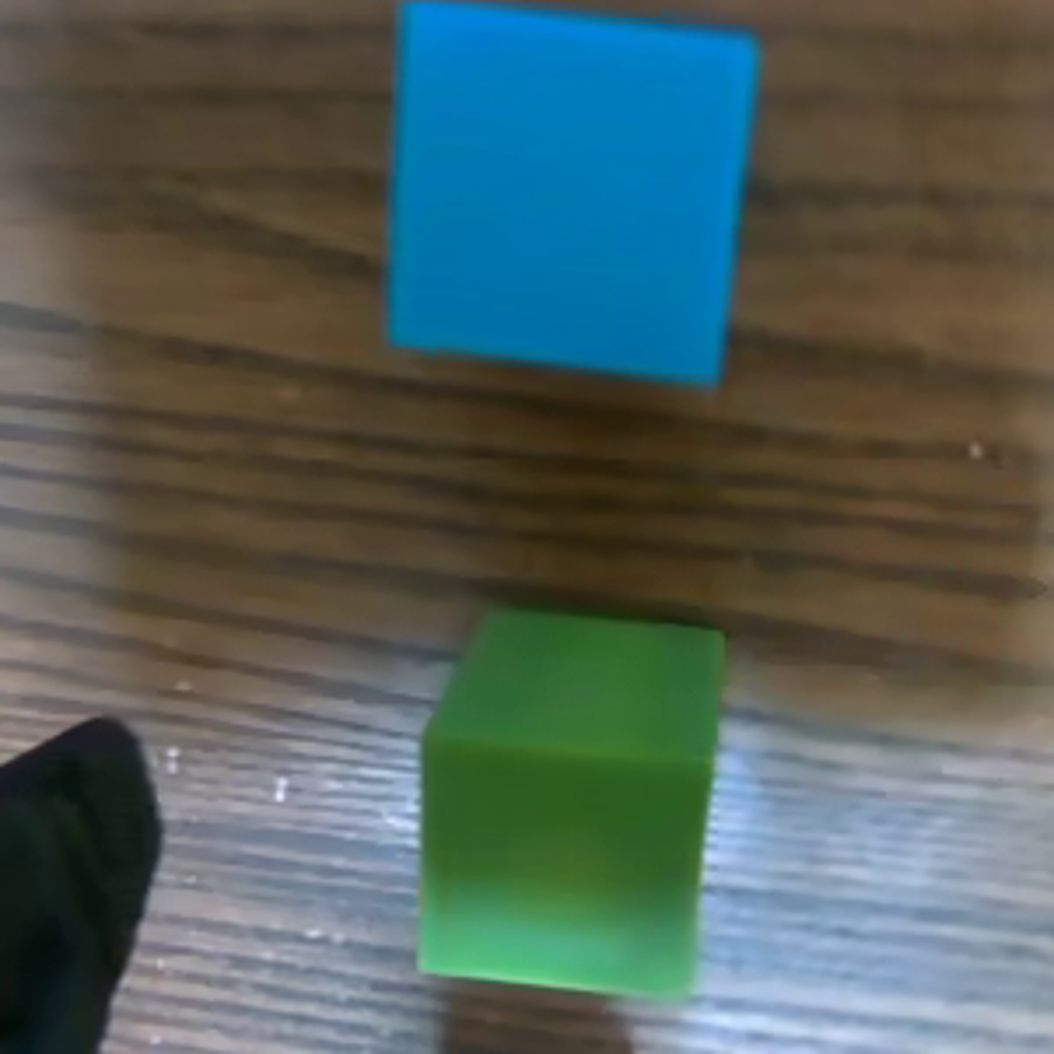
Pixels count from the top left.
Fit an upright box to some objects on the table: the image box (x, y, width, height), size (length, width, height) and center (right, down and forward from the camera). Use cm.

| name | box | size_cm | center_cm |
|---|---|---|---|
| green cube | [420, 609, 305, 389] | [2.8, 2.5, 2.6] | [0.6, 2.5, 11.8] |

